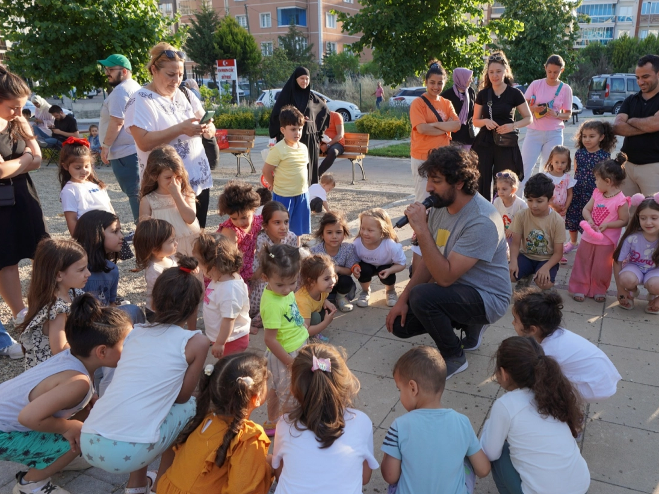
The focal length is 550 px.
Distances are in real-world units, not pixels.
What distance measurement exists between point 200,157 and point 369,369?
2.44m

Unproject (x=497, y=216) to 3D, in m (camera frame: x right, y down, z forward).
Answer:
(1.08, -0.19, 3.56)

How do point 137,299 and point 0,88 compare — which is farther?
point 137,299

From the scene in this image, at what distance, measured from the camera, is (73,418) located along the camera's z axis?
8.85 feet

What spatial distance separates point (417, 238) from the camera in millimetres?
3489

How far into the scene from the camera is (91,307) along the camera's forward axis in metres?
2.59

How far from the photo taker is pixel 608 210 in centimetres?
499

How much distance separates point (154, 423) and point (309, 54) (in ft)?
129

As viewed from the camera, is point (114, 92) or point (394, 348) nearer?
point (394, 348)

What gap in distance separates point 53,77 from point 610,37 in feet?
238

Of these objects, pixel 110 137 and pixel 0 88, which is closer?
pixel 0 88

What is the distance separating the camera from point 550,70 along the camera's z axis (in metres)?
6.96

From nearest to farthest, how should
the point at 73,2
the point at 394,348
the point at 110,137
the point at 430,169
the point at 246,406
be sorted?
the point at 246,406 → the point at 430,169 → the point at 394,348 → the point at 110,137 → the point at 73,2

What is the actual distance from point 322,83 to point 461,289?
3474 centimetres

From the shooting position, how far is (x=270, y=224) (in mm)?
4389

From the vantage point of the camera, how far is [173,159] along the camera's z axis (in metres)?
4.17

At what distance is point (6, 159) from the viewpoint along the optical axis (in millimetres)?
3896

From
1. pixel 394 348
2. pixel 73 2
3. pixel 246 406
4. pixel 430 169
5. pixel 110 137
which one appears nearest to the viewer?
pixel 246 406

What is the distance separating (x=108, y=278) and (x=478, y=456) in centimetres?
262

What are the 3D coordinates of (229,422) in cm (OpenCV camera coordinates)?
(-41, 71, 219)

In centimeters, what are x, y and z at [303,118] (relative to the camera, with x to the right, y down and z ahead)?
(-26, -127, 557)

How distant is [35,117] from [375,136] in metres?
9.61

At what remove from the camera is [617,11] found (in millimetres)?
67501
